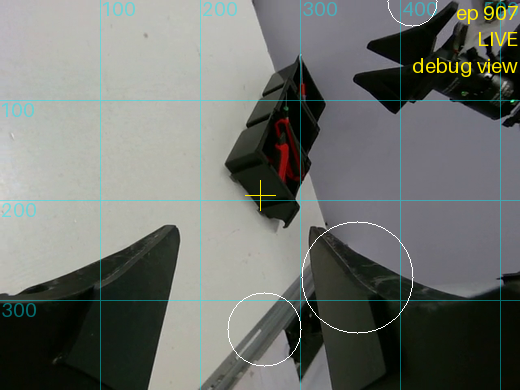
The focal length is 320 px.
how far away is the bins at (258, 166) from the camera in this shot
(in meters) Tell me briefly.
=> Close to 0.515 metres.
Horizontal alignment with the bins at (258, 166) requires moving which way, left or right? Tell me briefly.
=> Right.
